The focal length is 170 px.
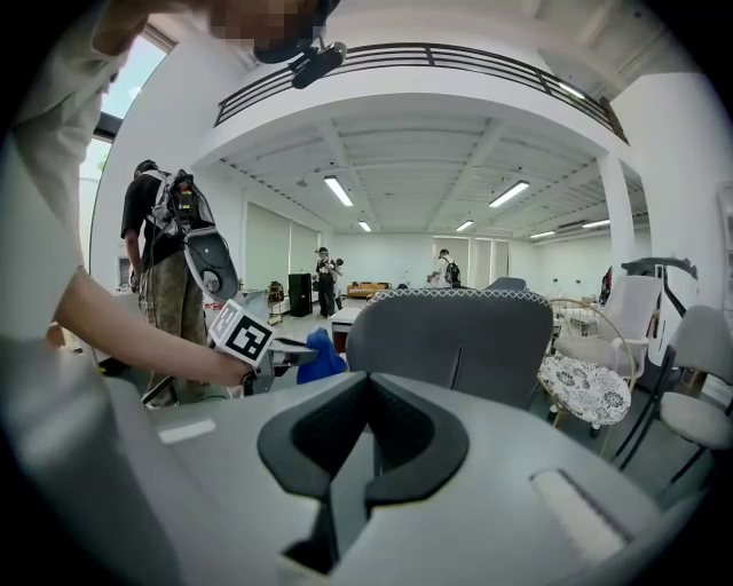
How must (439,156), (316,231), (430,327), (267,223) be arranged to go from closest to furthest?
1. (430,327)
2. (439,156)
3. (267,223)
4. (316,231)

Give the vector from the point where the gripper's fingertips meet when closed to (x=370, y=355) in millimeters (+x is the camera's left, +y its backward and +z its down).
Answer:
(-9, -161, 52)

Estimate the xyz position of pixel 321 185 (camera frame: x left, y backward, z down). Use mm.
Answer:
(985, -3172, -2146)

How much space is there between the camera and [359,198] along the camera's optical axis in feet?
12.072

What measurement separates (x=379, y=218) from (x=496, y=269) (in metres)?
3.818

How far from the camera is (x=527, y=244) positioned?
4174 mm

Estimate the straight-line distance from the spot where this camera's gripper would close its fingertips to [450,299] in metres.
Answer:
0.162

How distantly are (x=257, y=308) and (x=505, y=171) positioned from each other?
4.576m

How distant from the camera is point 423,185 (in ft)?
10.107

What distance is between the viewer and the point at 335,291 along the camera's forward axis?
3709 millimetres

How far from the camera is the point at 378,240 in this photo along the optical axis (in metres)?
4.986

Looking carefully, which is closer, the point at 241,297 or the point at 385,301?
the point at 385,301

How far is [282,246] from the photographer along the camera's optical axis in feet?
13.286

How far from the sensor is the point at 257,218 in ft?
10.156

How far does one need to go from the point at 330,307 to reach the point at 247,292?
1.771m

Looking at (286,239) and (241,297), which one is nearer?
(241,297)

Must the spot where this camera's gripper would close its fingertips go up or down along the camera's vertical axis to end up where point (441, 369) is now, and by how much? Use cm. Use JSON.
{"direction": "down", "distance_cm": 7.0}

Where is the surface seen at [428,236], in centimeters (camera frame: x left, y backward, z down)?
(-174.0, -477.1, -157.5)

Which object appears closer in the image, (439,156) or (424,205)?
(439,156)

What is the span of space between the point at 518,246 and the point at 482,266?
4.414 ft

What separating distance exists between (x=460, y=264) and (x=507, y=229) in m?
1.852

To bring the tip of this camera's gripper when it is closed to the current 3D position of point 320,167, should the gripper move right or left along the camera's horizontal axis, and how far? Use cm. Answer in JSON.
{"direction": "left", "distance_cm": 82.1}

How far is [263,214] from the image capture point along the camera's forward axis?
3263 millimetres

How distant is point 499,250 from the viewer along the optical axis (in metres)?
4.442

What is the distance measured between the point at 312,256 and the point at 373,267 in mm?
2059

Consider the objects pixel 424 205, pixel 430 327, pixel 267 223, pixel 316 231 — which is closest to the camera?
pixel 430 327

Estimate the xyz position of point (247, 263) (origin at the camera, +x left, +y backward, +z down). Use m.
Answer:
(2.412, -3.012, -0.527)
